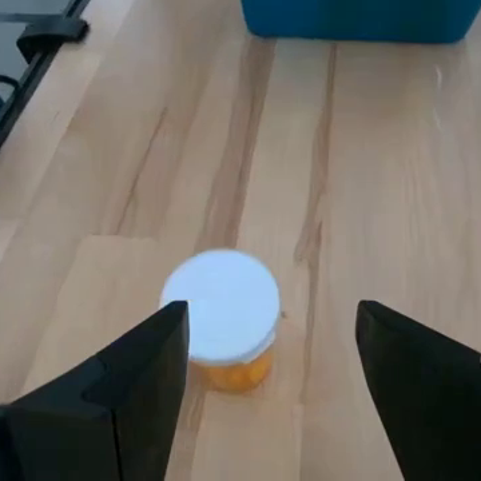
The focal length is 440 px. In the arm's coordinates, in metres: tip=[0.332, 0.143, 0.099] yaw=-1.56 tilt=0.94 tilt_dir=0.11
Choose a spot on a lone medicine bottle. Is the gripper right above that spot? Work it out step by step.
Lone medicine bottle: pixel (225, 318)
Going straight down, the gripper lands at: (284, 411)
Offset right in the image ≈ -0.019 m
Offset up in the image ≈ 0.018 m
Image right, in the arm's axes = (cos(yaw), sin(yaw)) = (cos(-1.56), sin(-1.56)) = (0.011, -1.000)
Image up, in the arm's axes = (-sin(yaw), cos(yaw)) = (1.000, 0.011)
Move = offset right * image right + offset up * image up = -0.019 * (0.011, -1.000) + 0.018 * (1.000, 0.011) = (0.018, 0.019) m
Goal = tip + move = (0.332, 0.143) + (0.018, 0.019) = (0.350, 0.162) m
Distance to move = sqrt(0.018^2 + 0.019^2) = 0.026 m
Lined up (within 0.02 m)? 0.026 >= 0.02, so no
